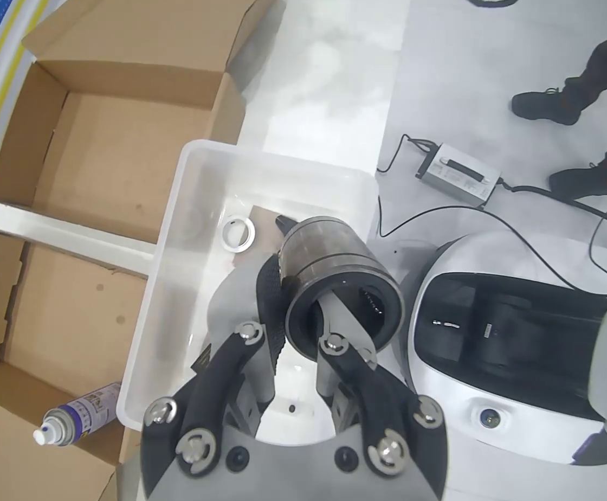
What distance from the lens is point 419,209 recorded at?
110.7 cm

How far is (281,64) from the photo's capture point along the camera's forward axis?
1.256 ft

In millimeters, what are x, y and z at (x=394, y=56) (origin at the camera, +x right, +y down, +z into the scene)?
(124, -265, 371)

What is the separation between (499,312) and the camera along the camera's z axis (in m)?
0.723

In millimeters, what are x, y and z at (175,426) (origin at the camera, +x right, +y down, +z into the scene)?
(-35, 48, 64)

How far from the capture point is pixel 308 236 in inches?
5.58

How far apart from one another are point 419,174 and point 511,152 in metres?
0.439

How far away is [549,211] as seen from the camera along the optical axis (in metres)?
1.088

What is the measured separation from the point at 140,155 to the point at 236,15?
22.7 centimetres

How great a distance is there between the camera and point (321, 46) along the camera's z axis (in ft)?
1.254

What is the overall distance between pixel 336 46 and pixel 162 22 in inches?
9.56

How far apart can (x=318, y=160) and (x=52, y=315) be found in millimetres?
451

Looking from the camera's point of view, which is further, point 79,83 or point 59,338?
point 79,83

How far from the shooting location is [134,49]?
13.14 inches

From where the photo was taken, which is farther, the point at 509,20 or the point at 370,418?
the point at 509,20

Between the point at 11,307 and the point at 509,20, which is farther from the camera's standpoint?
the point at 509,20

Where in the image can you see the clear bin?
(276, 162)

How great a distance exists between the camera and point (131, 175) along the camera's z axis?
0.373 metres
